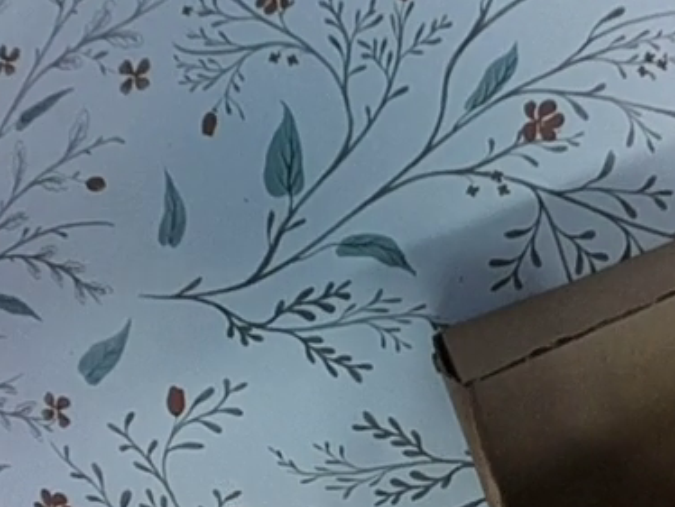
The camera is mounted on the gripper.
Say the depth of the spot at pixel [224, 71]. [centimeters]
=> 20.8
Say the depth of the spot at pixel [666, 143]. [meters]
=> 0.192
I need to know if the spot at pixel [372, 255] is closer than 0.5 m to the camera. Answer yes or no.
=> yes
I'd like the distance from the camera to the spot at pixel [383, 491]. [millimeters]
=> 212
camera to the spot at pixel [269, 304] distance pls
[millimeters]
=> 212
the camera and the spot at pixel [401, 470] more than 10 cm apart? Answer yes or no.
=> yes
